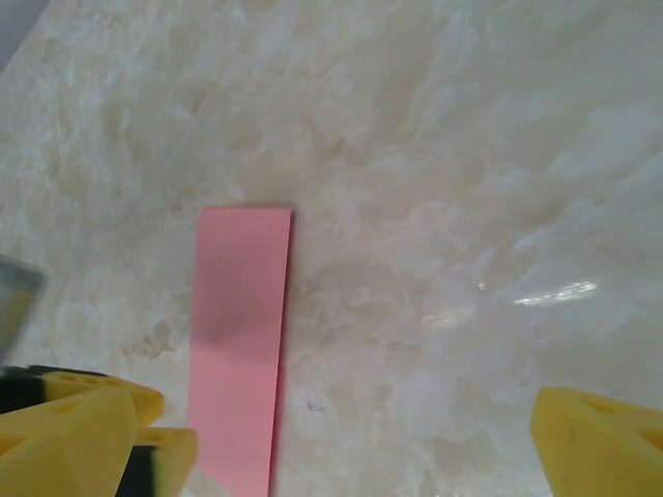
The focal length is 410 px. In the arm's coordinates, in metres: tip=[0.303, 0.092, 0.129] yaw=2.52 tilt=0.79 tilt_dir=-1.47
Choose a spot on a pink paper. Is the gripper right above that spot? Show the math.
Pink paper: at (242, 242)
Where the gripper would land: (471, 352)
Gap right in the image ≈ -0.150 m
Gap up in the image ≈ 0.064 m
Image right, in the arm's axes = (cos(yaw), sin(yaw)) = (cos(2.52), sin(2.52)) = (-0.813, 0.582)
Image up, in the arm's axes = (-sin(yaw), cos(yaw)) = (-0.582, -0.813)
Move = gap right × image right + gap up × image up = -0.150 × (-0.813, 0.582) + 0.064 × (-0.582, -0.813) = (0.085, -0.139) m
New position = tip + move = (0.303, 0.092) + (0.085, -0.139) = (0.388, -0.047) m
Length of the move = √(0.085² + (-0.139)²) = 0.163 m
Lined up (within 0.02 m)? 0.163 ≥ 0.02, so no
